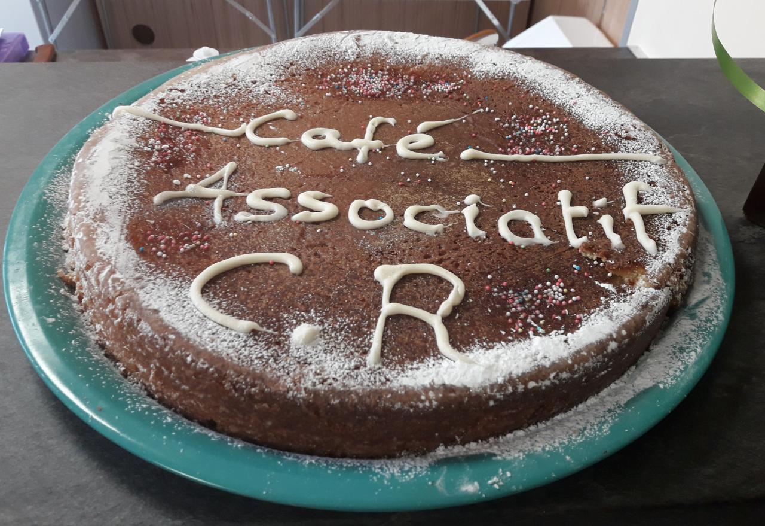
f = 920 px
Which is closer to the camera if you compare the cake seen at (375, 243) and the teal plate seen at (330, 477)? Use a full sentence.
Comparing the cake seen at (375, 243) and the teal plate seen at (330, 477), the smaller distance from the camera belongs to the teal plate.
